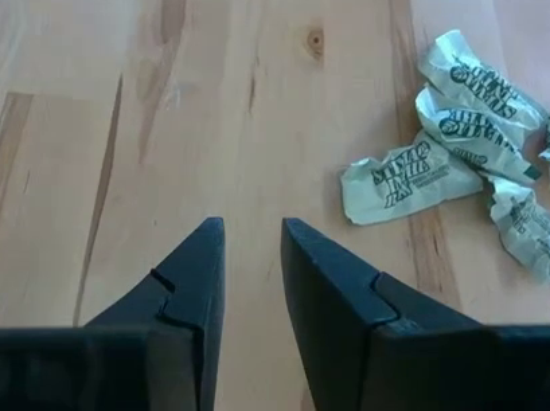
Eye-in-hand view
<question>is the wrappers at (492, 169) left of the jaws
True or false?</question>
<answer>false</answer>
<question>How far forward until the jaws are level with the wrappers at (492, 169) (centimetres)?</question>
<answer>approx. 6.5 cm</answer>
